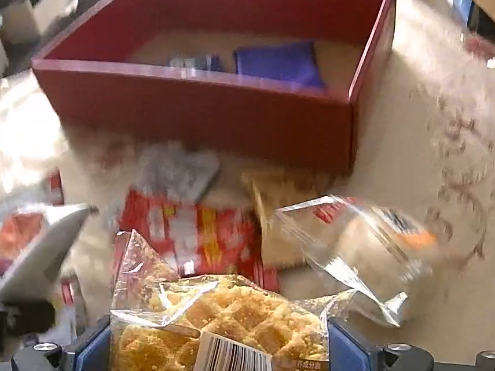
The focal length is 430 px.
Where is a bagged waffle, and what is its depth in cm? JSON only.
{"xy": [220, 356], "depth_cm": 11.7}
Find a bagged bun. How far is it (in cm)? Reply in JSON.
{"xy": [365, 253], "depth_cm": 17.7}
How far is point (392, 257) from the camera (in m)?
0.173
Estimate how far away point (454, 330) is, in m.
0.214
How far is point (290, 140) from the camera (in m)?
0.280
